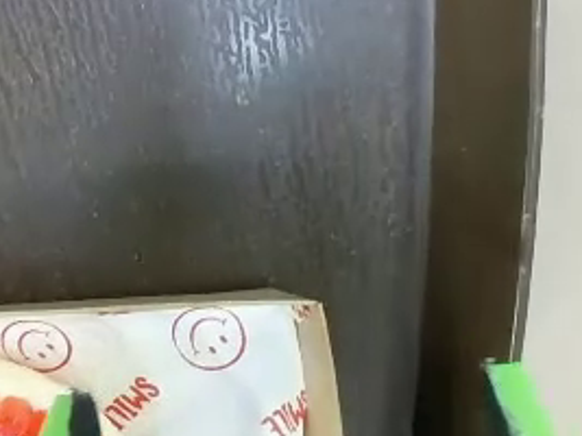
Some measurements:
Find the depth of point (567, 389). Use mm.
469

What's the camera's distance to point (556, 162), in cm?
42.7

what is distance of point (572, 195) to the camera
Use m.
0.434

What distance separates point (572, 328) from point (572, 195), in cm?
8.3

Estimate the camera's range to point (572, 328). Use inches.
18.0

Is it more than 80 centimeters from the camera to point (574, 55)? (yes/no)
No

